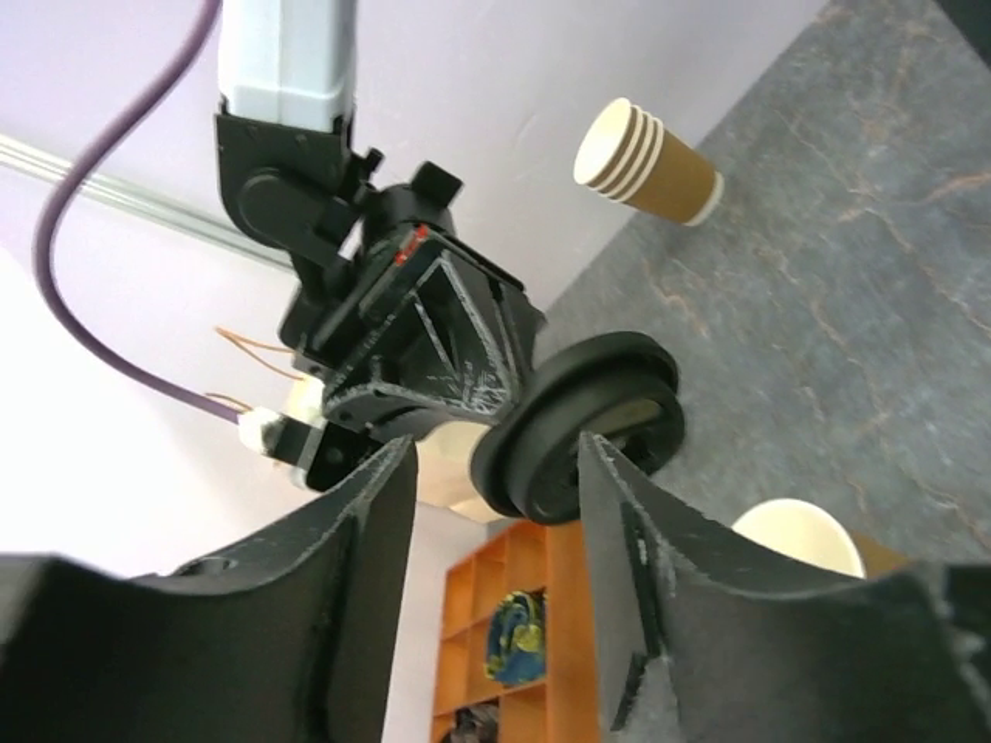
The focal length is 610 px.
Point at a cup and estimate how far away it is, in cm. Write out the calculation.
Pixel: (630, 161)
Edges: (587, 131), (712, 209)
Span in pixels = sqrt((712 - 587)^2 + (209 - 131)^2) = 147 px
Actual span: about 14.9 cm
Depth = focal length * actual span / span in pixels = 610 * 14.9 / 147 = 61.8 cm
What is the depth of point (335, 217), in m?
0.291
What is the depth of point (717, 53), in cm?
63.2
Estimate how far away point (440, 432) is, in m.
0.598
